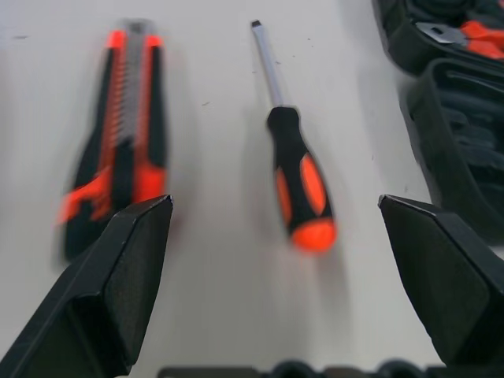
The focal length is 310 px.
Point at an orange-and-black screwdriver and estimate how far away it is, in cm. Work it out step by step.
Location: (121, 172)
Endpoints: (92, 135), (164, 155)
Apparent size = √((164 − 92)² + (155 − 135)²) = 75 px
Physical size ≈ 3.4 cm
Distance = focal length × physical size ÷ apparent size = 310 × 3.4 ÷ 75 = 14.1 cm
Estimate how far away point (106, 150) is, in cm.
13.6
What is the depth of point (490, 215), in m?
0.154
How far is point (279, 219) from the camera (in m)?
0.156
